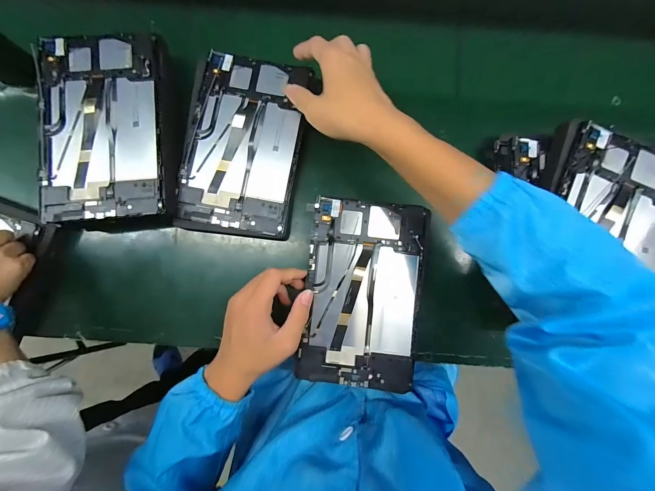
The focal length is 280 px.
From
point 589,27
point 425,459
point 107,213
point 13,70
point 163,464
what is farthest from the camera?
point 589,27

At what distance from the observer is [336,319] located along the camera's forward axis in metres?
0.36

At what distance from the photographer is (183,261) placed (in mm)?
392

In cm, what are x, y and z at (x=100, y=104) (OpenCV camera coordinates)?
(-28.9, -18.0, 35.4)

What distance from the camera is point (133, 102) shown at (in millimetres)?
356

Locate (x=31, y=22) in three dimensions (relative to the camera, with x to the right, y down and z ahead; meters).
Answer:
(-0.403, -0.304, 0.379)

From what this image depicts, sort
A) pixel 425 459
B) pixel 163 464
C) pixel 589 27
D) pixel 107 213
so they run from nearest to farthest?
pixel 425 459, pixel 163 464, pixel 107 213, pixel 589 27

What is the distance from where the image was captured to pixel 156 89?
354 millimetres

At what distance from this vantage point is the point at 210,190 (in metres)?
0.38

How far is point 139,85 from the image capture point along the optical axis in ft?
1.17

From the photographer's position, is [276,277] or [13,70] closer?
[276,277]

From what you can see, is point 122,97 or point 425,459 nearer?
point 425,459

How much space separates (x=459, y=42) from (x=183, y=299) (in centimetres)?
57.1

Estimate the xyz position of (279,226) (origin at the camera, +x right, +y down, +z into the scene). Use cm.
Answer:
(-6.5, -2.5, 37.4)

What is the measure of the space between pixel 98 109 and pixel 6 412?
0.34 metres

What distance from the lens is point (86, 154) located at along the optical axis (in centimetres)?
35.0

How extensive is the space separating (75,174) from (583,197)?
2.055 ft

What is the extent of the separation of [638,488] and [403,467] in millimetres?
172

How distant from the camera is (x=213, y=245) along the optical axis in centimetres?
39.6

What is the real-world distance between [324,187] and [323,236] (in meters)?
0.08

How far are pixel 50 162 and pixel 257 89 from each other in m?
0.28

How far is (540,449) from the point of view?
20.4 cm

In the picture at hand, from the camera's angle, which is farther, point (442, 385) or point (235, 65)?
point (442, 385)
